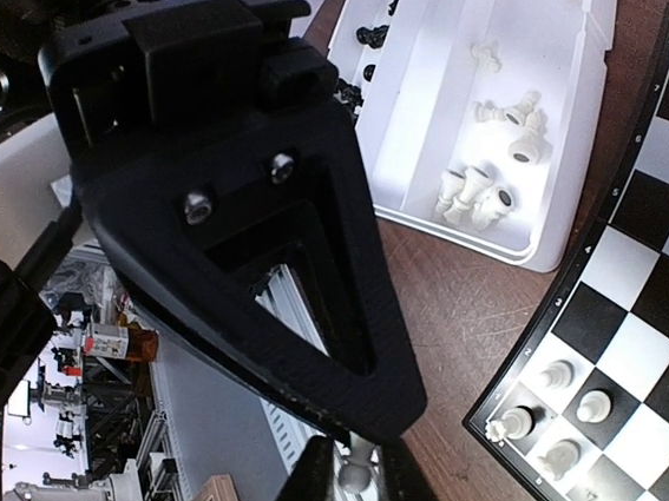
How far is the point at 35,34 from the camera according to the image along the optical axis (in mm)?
95

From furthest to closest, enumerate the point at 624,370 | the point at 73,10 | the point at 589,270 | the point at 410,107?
the point at 410,107, the point at 589,270, the point at 624,370, the point at 73,10

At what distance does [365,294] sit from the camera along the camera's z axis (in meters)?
0.087

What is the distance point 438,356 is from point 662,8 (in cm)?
27.6

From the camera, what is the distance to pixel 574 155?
180 millimetres

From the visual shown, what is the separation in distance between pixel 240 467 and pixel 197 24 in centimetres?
50.0

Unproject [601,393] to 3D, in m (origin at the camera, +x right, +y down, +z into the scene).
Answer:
(0.126, 0.069, 0.154)

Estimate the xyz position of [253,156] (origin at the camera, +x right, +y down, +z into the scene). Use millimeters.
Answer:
(-18, -20, 84)

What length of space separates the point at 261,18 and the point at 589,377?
0.202 metres

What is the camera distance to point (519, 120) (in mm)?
225

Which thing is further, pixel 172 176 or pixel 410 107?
pixel 410 107

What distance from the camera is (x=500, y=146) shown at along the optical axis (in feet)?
0.790

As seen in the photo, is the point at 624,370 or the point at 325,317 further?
the point at 624,370

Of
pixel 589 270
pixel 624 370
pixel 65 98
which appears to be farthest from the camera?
pixel 589 270

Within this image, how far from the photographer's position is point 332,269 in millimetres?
109

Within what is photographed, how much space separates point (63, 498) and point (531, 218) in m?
1.201

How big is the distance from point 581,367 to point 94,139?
215 millimetres

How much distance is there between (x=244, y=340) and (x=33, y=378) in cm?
382.1

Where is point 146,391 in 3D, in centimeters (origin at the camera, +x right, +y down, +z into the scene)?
(-157.1, 118.4, 296.5)

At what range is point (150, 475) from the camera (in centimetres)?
73.6

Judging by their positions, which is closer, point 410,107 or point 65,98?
point 65,98

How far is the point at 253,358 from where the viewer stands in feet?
0.241

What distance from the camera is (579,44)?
165 millimetres
